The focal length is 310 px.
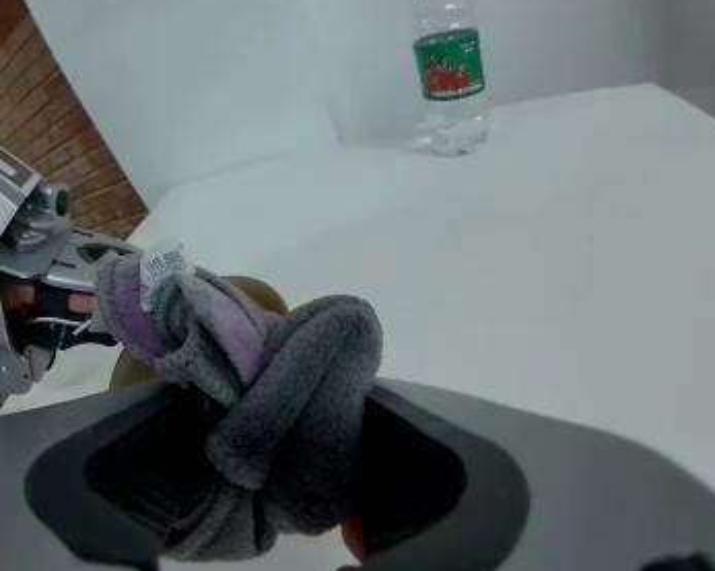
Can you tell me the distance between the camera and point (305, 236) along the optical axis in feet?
0.941

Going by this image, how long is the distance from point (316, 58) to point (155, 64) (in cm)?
24.2

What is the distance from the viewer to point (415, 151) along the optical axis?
34.4cm

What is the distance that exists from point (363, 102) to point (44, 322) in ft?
1.910

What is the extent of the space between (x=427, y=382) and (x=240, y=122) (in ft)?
1.361

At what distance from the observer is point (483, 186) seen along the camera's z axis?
10.79 inches

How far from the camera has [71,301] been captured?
12.3 centimetres

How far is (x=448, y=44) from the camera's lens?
0.224 meters

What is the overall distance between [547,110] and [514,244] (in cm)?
24.6

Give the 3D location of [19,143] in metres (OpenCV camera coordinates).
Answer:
(-1.058, -0.413, 0.542)

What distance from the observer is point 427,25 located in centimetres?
22.3

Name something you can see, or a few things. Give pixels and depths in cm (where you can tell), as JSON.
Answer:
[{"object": "bottle", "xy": [444, 46], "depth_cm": 22.7}, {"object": "bowl", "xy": [254, 295]}]

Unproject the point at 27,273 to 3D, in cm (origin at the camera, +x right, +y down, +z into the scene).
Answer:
(-14.9, 0.3, 9.4)

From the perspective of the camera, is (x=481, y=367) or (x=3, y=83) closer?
(x=481, y=367)

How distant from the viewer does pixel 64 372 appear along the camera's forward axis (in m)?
0.231

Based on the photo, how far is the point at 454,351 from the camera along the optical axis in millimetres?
185

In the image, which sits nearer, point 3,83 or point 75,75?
point 75,75

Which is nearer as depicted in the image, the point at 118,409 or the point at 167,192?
the point at 118,409
